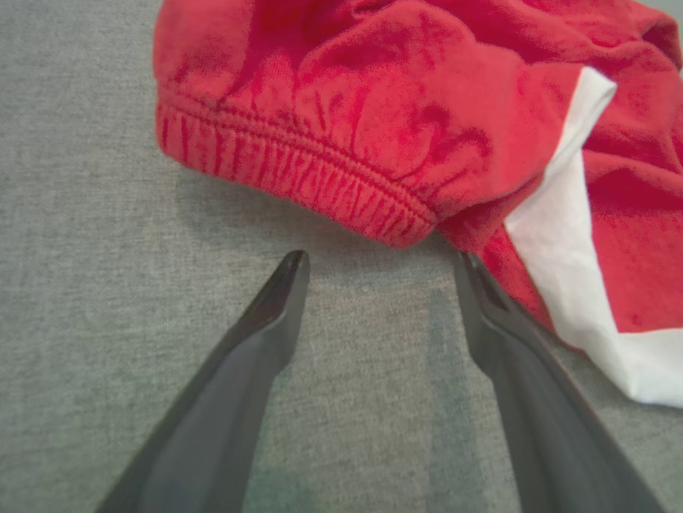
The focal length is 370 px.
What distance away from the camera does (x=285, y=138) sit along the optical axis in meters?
0.084

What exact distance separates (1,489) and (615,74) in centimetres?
21.5

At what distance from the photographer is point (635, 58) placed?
0.386ft

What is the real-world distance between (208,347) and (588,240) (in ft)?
0.376

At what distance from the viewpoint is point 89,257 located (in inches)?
4.10

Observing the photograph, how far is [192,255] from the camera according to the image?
0.357 ft

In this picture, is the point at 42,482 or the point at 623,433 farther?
the point at 623,433

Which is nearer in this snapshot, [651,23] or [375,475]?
[375,475]

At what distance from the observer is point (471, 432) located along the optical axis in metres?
0.100

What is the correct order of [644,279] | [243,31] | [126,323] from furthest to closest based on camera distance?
[644,279]
[126,323]
[243,31]

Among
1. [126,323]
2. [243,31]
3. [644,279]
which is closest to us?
[243,31]

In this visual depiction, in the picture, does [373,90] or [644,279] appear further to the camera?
[644,279]

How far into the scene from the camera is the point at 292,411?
0.096 m

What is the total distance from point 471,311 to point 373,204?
0.116 feet

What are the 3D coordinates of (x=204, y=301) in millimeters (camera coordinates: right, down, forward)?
(-37, 12, 104)

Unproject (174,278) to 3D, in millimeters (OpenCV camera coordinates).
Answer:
(-46, 6, 105)

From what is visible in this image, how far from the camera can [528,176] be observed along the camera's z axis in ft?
0.298

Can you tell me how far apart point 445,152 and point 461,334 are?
5.6cm

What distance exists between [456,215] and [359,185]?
0.116 ft

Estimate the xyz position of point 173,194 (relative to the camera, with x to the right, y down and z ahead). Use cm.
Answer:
(-5.2, -2.0, 11.7)

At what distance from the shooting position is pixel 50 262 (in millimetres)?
102

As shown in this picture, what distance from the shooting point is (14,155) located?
0.114 m
